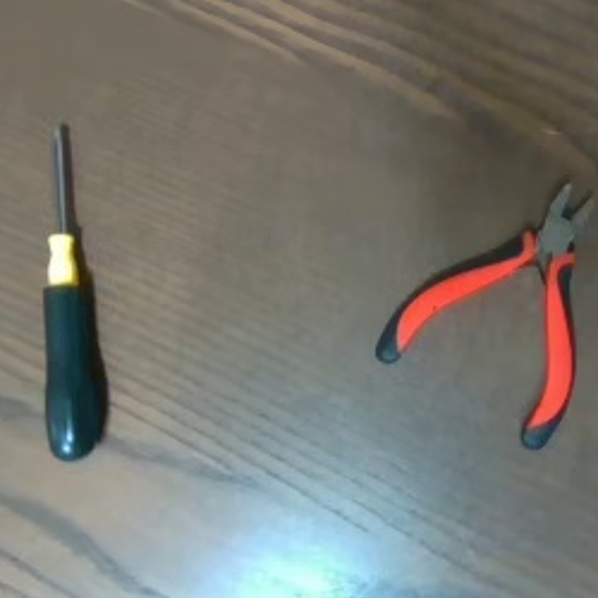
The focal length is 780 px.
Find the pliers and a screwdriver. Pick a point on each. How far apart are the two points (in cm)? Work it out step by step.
Pliers: at (541, 247), depth ≈ 32.7 cm
Screwdriver: at (72, 388), depth ≈ 33.6 cm
Difference across the image ≈ 20.9 cm
Depth difference = 33.6 - 32.7 = 0.9 cm
Total distance = √(difference across the image² + depth difference²) = √(20.9² + 0.9²) = 20.9 cm
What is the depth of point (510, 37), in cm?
33.7
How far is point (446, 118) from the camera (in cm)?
33.9
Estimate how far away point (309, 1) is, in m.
0.347
